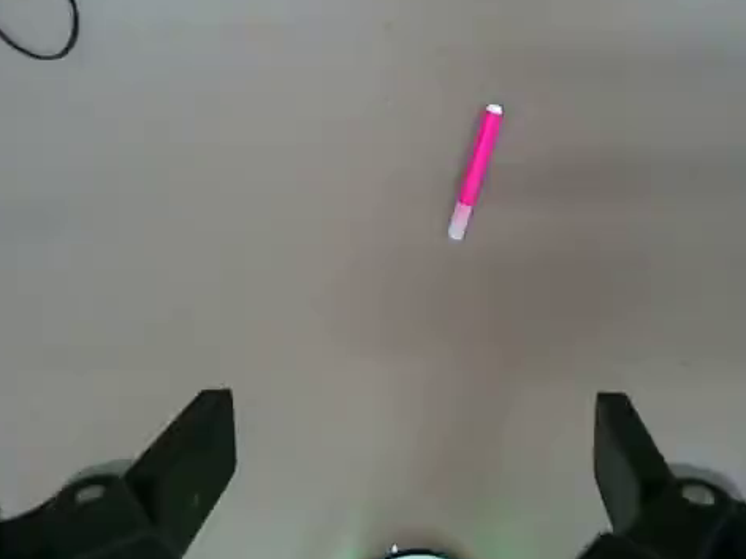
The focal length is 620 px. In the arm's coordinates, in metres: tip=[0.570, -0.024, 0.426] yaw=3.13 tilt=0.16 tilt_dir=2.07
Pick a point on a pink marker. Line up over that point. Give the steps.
Pink marker: at (491, 114)
Where the gripper would land: (412, 135)
Error right in the picture ≈ 0.072 m
Error up in the picture ≈ 0.019 m
Picture right, in the arm's axes = (cos(yaw), sin(yaw)) = (cos(3.13), sin(3.13)) = (-1.000, 0.012)
Picture up, in the arm's axes = (-sin(yaw), cos(yaw)) = (-0.012, -1.000)
Move = error right × picture right + error up × picture up = 0.072 × (-1.000, 0.012) + 0.019 × (-0.012, -1.000) = (-0.072, -0.018) m
Goal = tip + move = (0.570, -0.024) + (-0.072, -0.018) = (0.498, -0.042) m
Length of the move = √((-0.072)² + (-0.018)²) = 0.074 m
Lined up to begin with (within 0.02 m)? 0.074 ≥ 0.02, so no
